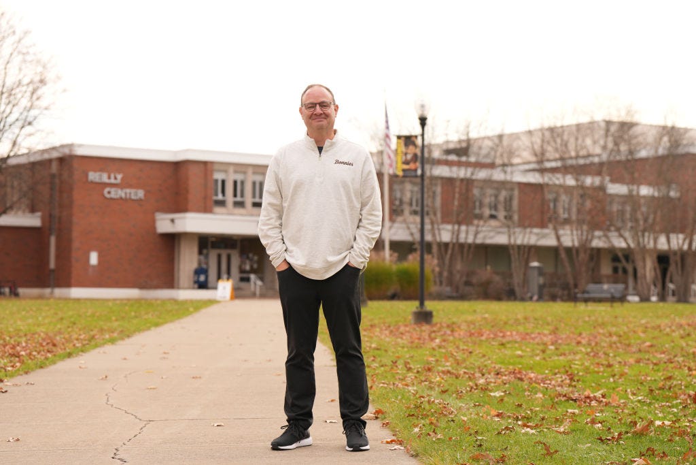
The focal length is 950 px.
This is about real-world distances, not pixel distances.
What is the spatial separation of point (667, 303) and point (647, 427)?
37.3 metres

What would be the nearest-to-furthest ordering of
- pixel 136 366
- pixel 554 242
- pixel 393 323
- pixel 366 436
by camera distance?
pixel 366 436, pixel 136 366, pixel 393 323, pixel 554 242

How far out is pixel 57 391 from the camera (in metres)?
9.23

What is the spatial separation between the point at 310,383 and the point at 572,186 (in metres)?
52.3

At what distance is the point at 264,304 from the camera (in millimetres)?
33562

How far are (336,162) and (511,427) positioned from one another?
2559 millimetres

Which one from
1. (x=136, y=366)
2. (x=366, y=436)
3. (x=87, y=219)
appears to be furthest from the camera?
(x=87, y=219)

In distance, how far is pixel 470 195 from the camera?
5812cm

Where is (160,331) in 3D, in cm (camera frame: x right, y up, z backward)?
(-366, -193, -1845)

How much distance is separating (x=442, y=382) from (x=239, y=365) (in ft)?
9.55

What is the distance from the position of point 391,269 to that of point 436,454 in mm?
36001

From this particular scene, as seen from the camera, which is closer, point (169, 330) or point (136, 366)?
point (136, 366)

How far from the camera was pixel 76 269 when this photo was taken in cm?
5169

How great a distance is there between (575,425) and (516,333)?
1259cm

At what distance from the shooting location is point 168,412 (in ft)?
25.8

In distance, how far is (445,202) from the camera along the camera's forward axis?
6041 cm

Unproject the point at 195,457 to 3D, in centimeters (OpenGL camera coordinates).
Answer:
(-94, -139, -584)

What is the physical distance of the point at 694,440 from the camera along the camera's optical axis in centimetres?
667

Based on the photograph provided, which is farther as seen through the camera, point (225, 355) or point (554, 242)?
point (554, 242)

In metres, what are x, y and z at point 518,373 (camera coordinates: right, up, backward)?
(2.09, -1.72, -11.59)

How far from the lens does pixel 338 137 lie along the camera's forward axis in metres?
6.09

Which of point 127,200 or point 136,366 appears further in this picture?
point 127,200

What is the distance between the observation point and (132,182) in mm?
53188
